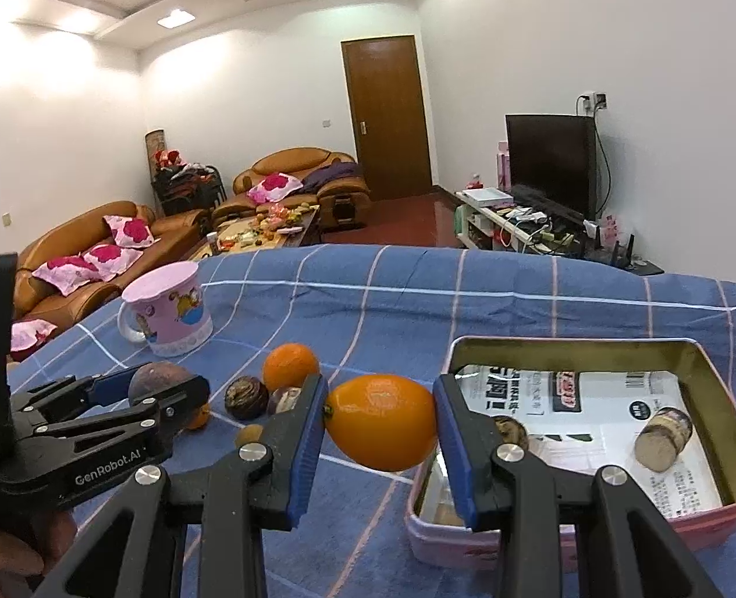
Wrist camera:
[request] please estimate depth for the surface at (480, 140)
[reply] 269.4 centimetres
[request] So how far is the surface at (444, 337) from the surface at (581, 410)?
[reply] 13.4 centimetres
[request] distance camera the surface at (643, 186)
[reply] 105.1 centimetres
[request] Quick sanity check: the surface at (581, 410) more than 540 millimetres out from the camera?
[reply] no
